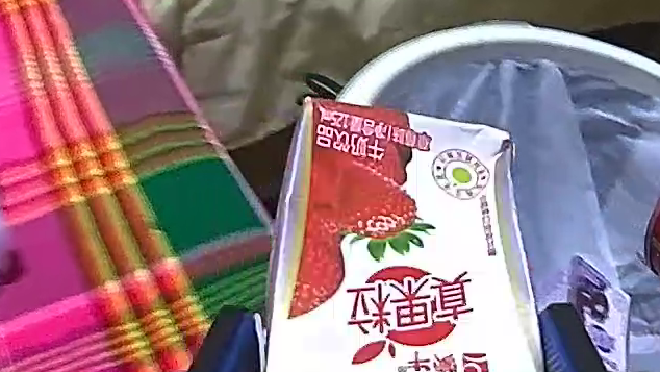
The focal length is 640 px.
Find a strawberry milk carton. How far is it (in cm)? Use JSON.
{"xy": [404, 259], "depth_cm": 12.0}
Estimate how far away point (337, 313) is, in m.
0.109
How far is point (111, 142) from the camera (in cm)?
22.4
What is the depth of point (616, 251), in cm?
37.6
